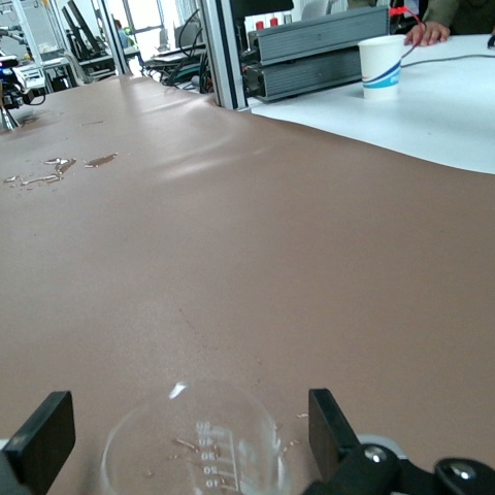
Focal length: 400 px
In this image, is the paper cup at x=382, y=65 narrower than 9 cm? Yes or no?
yes
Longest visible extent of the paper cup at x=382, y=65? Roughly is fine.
approximately 9 cm
